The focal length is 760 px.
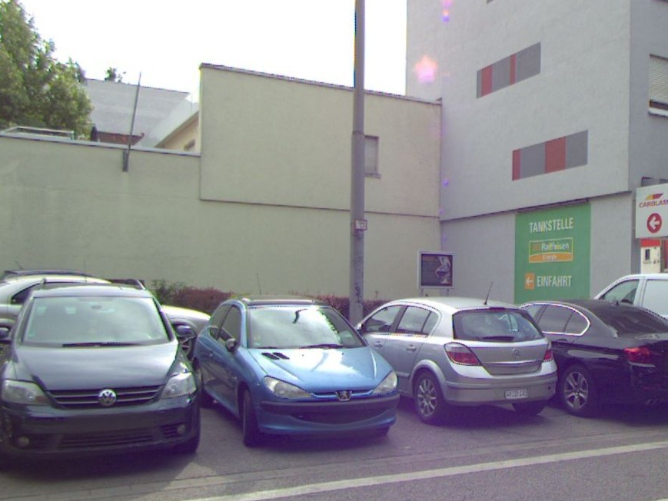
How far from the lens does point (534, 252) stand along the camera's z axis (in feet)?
69.6

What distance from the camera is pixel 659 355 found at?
29.1 feet

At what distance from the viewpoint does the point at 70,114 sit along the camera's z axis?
3352 cm

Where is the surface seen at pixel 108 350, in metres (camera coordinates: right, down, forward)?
(-1.90, 0.82, 6.78)

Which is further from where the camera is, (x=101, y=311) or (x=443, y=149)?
(x=443, y=149)

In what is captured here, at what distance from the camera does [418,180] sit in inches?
1034

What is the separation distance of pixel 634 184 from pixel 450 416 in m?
11.1

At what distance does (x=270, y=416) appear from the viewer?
7.46 metres

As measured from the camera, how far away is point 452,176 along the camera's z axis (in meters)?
25.5

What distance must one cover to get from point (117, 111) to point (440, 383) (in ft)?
160

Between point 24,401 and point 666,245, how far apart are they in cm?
3872

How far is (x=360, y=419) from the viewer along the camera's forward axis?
7.70m

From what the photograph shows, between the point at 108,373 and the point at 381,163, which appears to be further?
the point at 381,163

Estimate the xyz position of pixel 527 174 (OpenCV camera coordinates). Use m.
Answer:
(5.61, -2.13, 21.50)

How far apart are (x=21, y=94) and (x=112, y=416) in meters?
27.9

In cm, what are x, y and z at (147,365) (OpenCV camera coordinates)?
(-156, 95, 670)

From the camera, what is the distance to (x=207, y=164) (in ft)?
77.1

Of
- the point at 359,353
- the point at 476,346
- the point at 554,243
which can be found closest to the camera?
the point at 359,353

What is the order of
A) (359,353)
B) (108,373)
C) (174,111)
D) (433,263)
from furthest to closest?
(174,111)
(433,263)
(359,353)
(108,373)

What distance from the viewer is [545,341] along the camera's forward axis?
9191 mm

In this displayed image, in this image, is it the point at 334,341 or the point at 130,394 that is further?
the point at 334,341

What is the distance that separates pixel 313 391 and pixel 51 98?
1124 inches

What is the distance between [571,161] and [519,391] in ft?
40.6
